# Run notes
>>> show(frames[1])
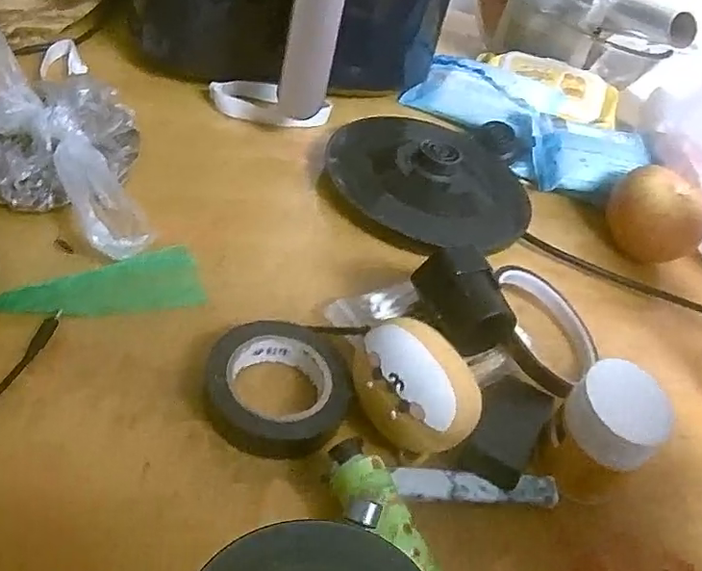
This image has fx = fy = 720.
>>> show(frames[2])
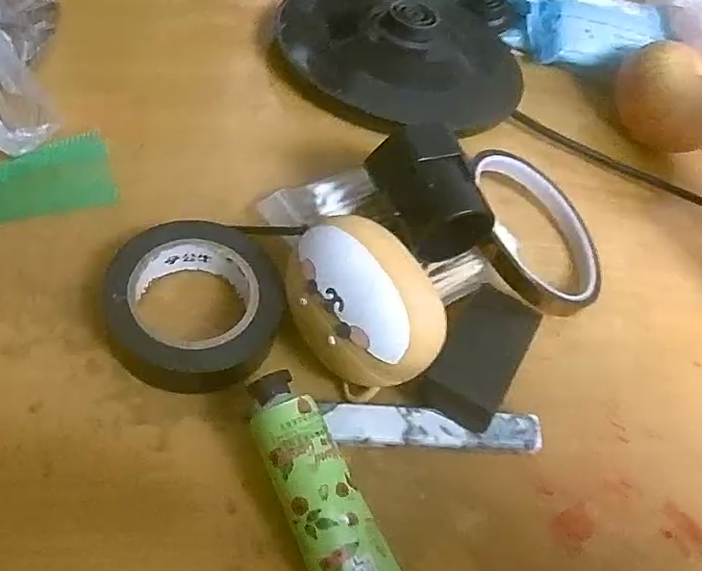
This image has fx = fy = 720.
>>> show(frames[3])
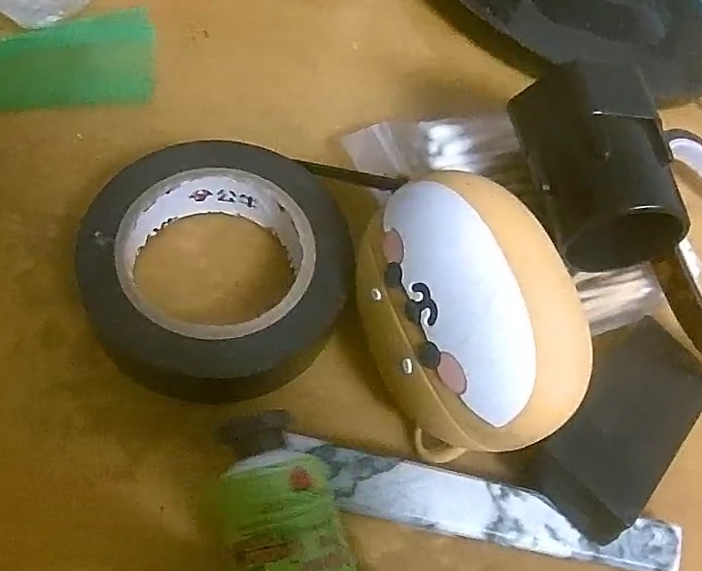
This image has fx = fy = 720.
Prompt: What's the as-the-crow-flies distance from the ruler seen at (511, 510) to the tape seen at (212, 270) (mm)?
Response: The straight-line distance between the ruler seen at (511, 510) and the tape seen at (212, 270) is 104 millimetres.

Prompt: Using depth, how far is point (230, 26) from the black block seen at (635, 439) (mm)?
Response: The segment joining point (230, 26) and the black block seen at (635, 439) has a length of 194 millimetres.

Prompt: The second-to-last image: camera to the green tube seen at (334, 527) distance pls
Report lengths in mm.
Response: From where the picture was taken, the green tube seen at (334, 527) is about 231 millimetres away.

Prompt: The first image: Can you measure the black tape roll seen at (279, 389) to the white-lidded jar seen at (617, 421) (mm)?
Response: Going straight from the black tape roll seen at (279, 389) to the white-lidded jar seen at (617, 421) covers 170 millimetres.

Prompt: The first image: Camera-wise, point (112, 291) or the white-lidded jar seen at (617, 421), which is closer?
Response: For point (112, 291) versus the white-lidded jar seen at (617, 421), closer to the camera is the white-lidded jar seen at (617, 421).

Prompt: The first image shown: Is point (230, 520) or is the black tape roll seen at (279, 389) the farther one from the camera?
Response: Of point (230, 520) and the black tape roll seen at (279, 389), the one sitting further away is the black tape roll seen at (279, 389).

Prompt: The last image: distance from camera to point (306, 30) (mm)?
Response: Point (306, 30) lies at roughly 256 millimetres from the camera.

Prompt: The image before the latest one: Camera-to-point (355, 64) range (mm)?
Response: From where the picture was taken, point (355, 64) is about 388 millimetres away.

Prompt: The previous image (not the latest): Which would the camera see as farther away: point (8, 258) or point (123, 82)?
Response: Between point (123, 82) and point (8, 258), the one that lies farther from the camera is point (123, 82).

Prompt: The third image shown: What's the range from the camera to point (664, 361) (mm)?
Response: Along the camera's viewing axis, point (664, 361) is 196 millimetres out.

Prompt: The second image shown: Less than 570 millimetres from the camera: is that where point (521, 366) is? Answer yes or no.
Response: Yes

